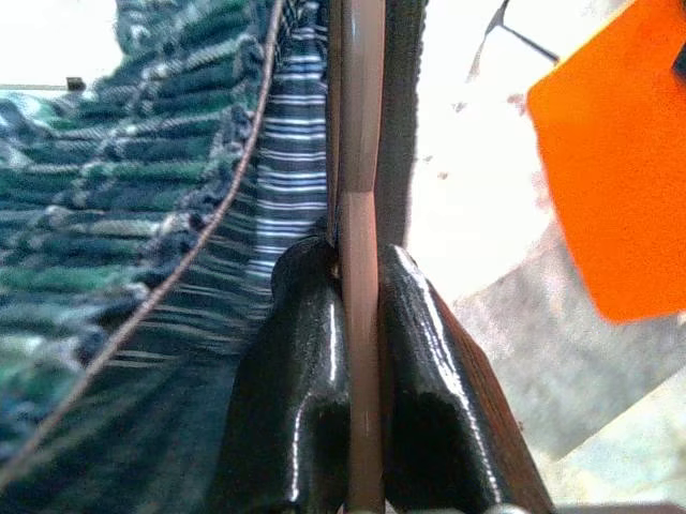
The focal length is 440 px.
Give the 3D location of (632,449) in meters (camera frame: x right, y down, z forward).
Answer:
(0.504, 0.349, 0.759)

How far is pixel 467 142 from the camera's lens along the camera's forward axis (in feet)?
2.972

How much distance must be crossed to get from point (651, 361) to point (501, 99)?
1.983 ft

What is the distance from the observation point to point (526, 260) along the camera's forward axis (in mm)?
837

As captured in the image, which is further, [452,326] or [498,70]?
[498,70]

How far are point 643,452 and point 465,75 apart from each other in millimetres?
814

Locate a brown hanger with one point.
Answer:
[362, 161]

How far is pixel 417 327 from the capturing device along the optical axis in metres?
0.063

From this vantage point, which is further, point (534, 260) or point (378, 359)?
point (534, 260)

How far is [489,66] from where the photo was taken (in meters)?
0.970

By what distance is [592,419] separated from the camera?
30.14 inches

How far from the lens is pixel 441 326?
0.209 ft

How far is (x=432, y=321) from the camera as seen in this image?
0.209 feet

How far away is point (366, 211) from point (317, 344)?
24 mm

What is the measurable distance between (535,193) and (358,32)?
35.75 inches

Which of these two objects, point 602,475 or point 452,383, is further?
point 602,475

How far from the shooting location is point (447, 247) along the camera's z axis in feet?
2.726

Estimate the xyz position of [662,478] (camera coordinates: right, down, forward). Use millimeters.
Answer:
(548, 393, 749)
